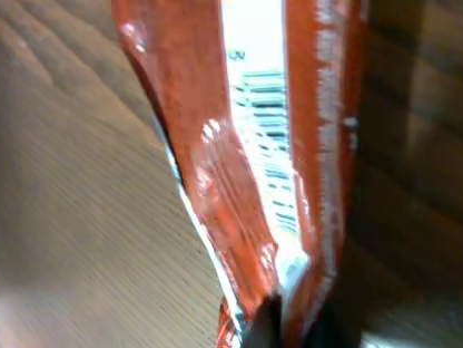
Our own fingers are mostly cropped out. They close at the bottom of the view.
Input: If the end effector should aim straight at the barcode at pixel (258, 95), what in-plane move is needed?
Options: 0.2 inches to the left; 2.4 inches up | 0.2 inches to the left; 2.4 inches down
Output: 0.2 inches to the left; 2.4 inches up
